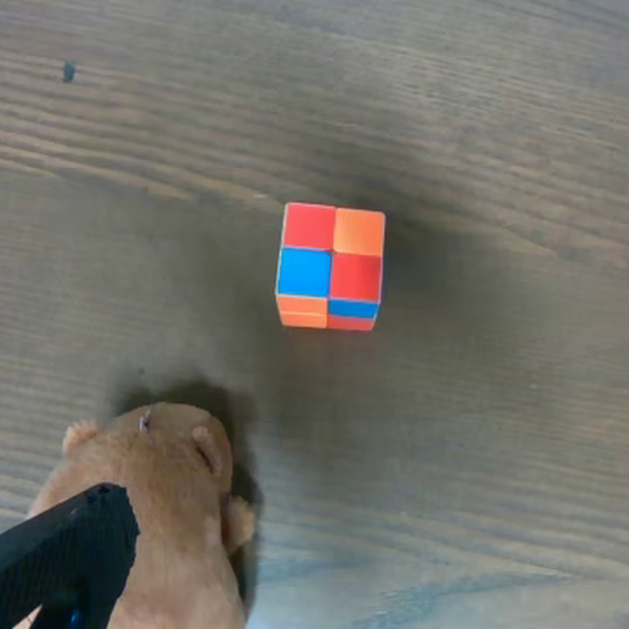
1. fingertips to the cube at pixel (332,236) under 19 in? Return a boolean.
True
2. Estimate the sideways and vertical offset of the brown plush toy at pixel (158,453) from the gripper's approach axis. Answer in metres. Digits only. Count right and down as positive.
-0.090, 0.071
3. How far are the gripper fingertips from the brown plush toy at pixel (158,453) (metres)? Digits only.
0.153
